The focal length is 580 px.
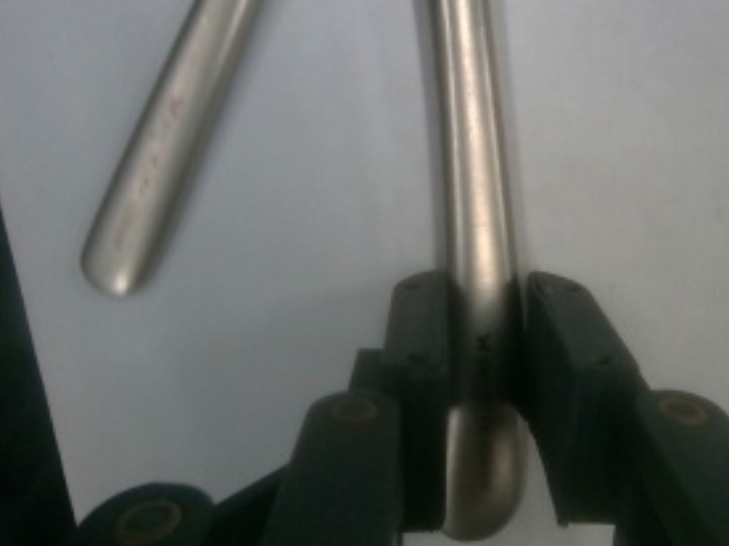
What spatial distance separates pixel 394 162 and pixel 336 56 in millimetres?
22

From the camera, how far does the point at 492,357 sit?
0.286 ft

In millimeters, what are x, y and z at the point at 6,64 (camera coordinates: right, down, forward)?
(-67, -39, 117)

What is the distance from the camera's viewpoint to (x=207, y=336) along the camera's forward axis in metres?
0.117

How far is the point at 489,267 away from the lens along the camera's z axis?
8.7 cm

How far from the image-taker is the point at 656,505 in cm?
5.6

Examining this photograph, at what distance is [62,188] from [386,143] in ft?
0.207

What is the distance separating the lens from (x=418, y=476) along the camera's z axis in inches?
2.80

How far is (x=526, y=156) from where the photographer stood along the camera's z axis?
0.105 m

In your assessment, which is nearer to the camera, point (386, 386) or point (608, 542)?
point (386, 386)

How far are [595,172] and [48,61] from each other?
105 millimetres

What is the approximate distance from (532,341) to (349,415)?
33 mm

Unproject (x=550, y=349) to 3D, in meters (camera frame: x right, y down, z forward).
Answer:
(0.026, 0.011, 0.076)

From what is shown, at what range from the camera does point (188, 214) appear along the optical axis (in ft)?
0.378

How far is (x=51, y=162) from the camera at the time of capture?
0.118 meters

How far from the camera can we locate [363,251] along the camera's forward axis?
112mm

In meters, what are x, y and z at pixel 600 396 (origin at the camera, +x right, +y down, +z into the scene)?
(0.029, 0.015, 0.066)

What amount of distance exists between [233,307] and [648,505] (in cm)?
8.1

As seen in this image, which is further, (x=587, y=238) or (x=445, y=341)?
(x=587, y=238)

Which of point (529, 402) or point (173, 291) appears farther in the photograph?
point (173, 291)

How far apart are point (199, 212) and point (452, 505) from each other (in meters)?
0.071
